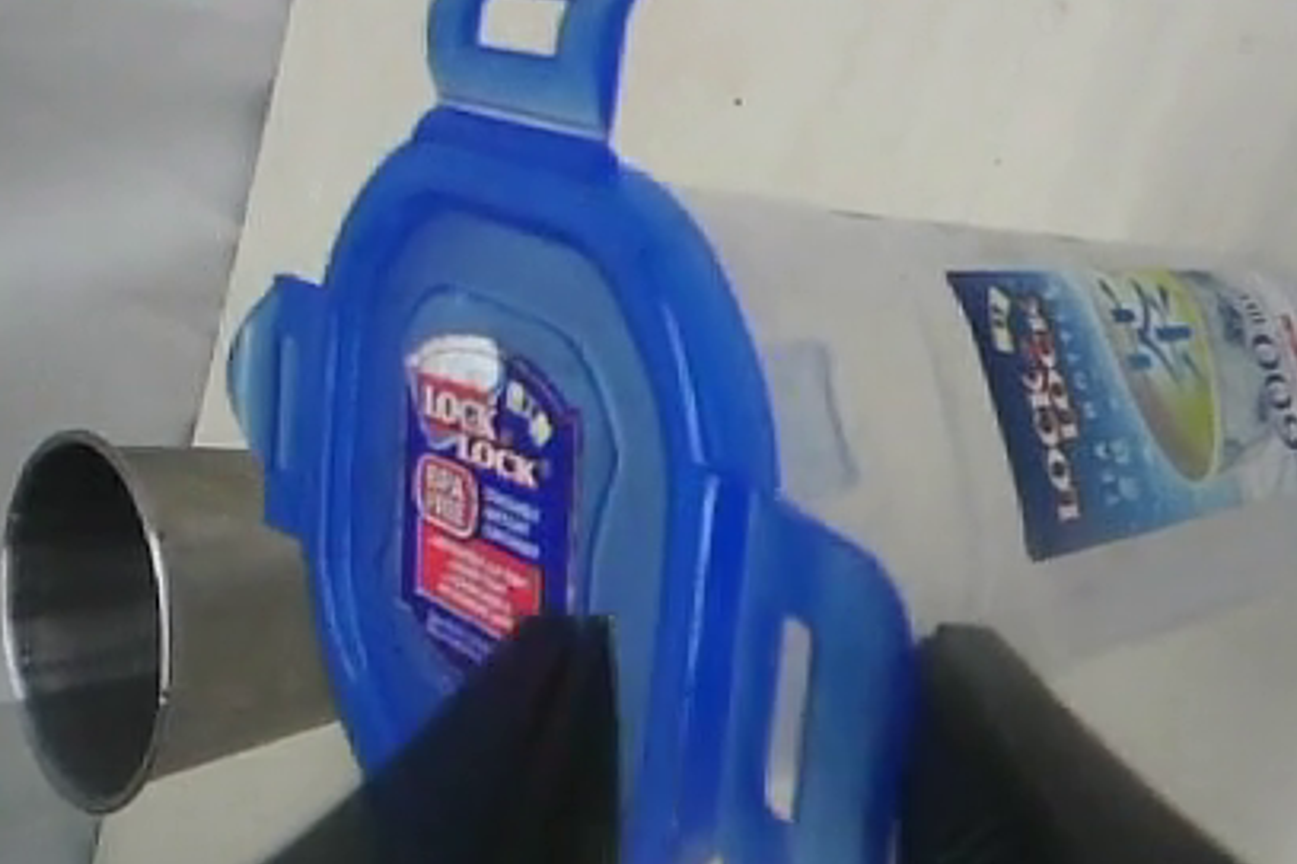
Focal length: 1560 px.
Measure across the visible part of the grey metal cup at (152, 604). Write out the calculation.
Real span ≈ 7.6 cm
Endpoints: (114, 447), (193, 766)
Span in pixels = sqrt((193 - 114)^2 + (766 - 447)^2) = 329 px
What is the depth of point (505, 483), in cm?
16.0
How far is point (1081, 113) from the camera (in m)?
0.334
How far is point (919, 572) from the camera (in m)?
0.186
